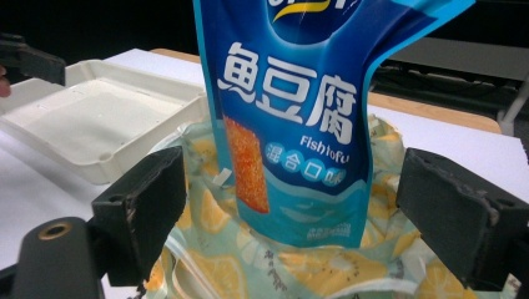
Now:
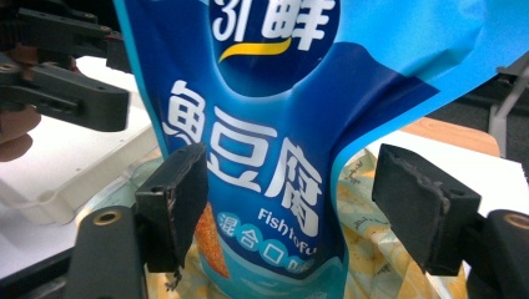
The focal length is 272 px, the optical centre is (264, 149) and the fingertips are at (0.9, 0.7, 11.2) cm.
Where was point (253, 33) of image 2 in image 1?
out of view
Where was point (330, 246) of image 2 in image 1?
[358, 158]
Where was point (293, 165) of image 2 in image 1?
[331, 93]
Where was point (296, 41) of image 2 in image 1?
[334, 1]
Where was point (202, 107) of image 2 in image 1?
[255, 61]
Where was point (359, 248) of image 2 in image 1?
[377, 199]
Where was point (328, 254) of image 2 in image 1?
[356, 172]
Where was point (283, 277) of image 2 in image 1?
[319, 193]
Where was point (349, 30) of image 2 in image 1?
out of view
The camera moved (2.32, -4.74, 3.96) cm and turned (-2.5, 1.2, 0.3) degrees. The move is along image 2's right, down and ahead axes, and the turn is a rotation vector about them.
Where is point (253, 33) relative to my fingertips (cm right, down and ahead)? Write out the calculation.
Match in image 1: out of view, so can't triangulate
Estimated depth ≈ 11.4 cm
Right of the camera = (x - centre x) · depth / focal length = (253 - 264) · 11.4 / 272 = -0.5 cm
Down from the camera = (y - centre y) · depth / focal length = (33 - 149) · 11.4 / 272 = -4.9 cm
Offset = (right, down, depth) - fingertips = (-0.5, -4.9, 11.4) - (0.9, 0.7, 11.2) = (-1.4, -5.6, 0.2) cm
Between the fingers? no
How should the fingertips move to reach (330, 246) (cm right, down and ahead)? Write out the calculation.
Match in image 1: (358, 158)
Lens distortion: small
With the camera's turn undone = (358, 158) rotated by (2.5, -1.2, -0.3) degrees = (352, 146)
Parallax in y = 146 - 246 = -100 px
Pixels from centre = 146 - 149 = -3 px
Depth = (focal length · move down - pixels from centre · move ahead) / parallax = (272 · (-4.74) - (-3) · 3.96) / (-100) = (-1289.28 - (-11.88)) / (-100) = -1277.4 / (-100) = 12.8 cm
Right of the camera = (x - centre x) · depth / focal length = (330 - 264) · 12.8 / 272 = 3.1 cm
Down from the camera = (y - centre y) · depth / focal length = (246 - 149) · 12.8 / 272 = 4.6 cm
Offset = (right, down, depth) - fingertips = (3.1, 4.6, 12.8) - (0.9, 0.7, 11.2) = (2.2, 3.9, 1.6) cm
Between the fingers? no
